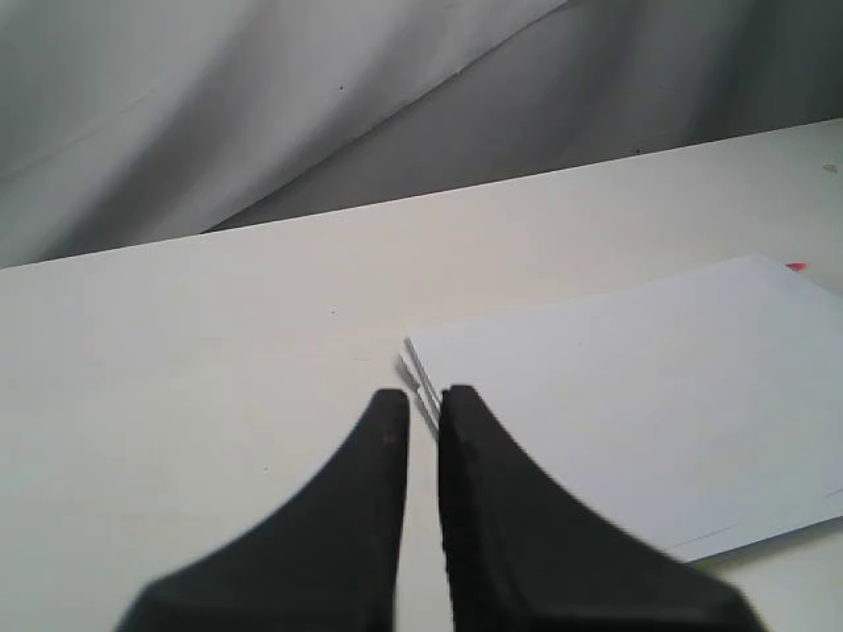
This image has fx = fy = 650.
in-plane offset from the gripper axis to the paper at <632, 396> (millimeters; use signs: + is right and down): (133, 138)
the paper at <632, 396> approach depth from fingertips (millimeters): 260
